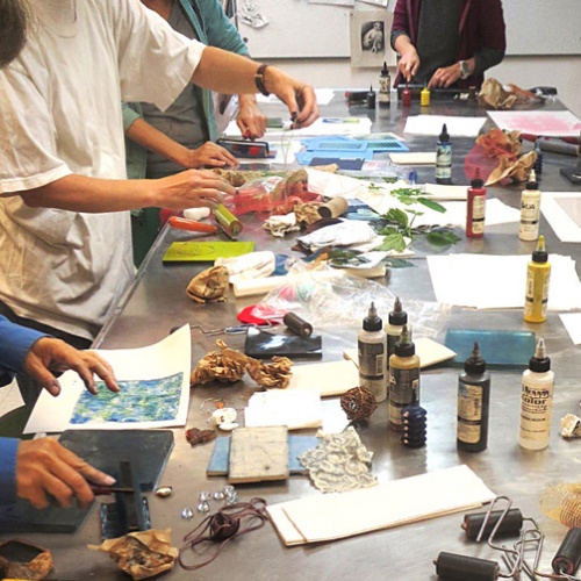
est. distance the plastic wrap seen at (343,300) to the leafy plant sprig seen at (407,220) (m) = 0.5
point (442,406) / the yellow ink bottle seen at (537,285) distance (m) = 0.4
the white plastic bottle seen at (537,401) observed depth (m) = 2.0
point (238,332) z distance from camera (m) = 2.4
